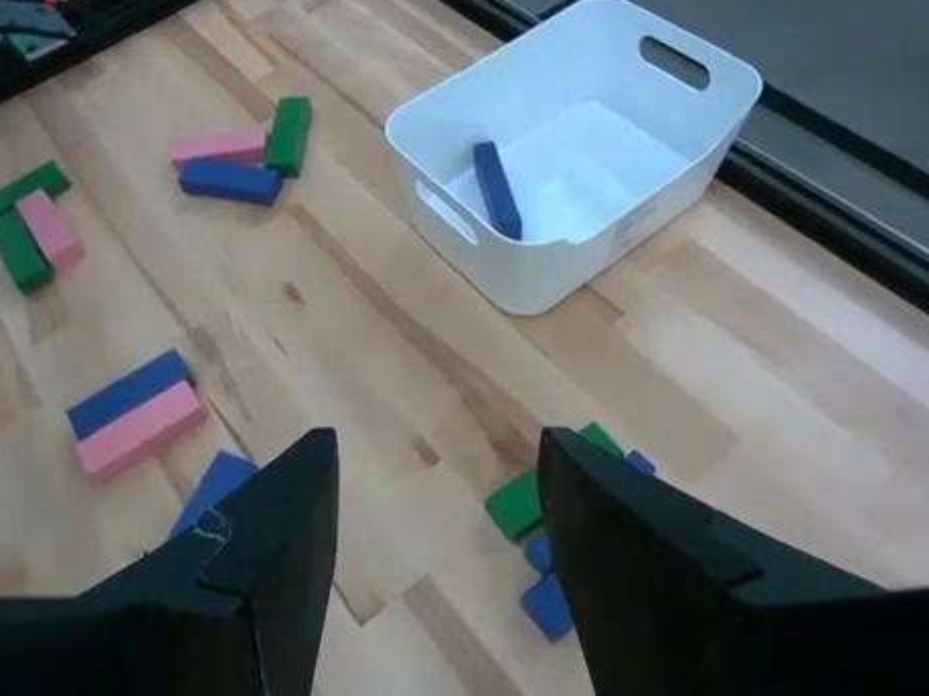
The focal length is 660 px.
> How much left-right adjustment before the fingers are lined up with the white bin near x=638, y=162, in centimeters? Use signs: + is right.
16.1
